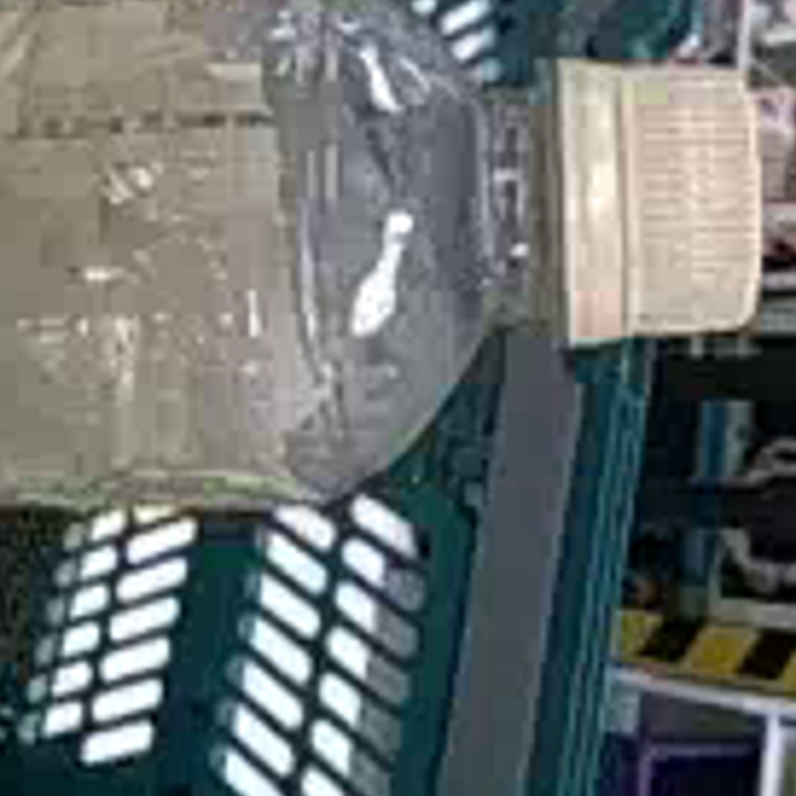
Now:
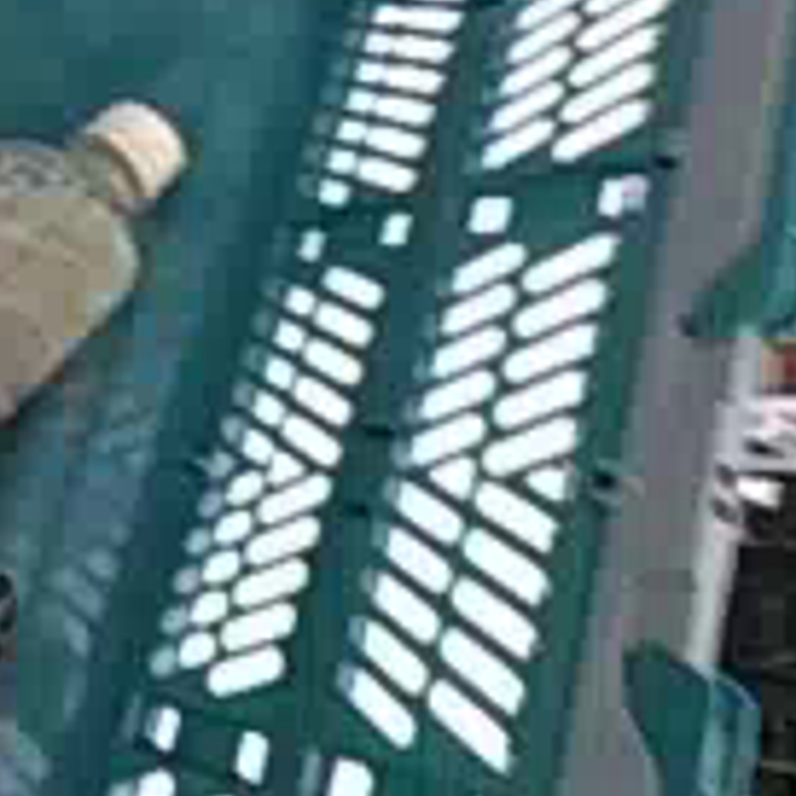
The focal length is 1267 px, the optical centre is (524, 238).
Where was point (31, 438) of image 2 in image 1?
out of view
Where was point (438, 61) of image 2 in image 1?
out of view
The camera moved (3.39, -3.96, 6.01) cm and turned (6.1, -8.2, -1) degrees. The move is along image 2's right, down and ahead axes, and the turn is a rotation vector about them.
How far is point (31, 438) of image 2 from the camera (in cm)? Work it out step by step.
Match in image 1: out of view, so can't triangulate
Estimated depth ≈ 41.7 cm
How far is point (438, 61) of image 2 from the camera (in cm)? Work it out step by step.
Match in image 1: out of view, so can't triangulate
Estimated depth ≈ 45.6 cm
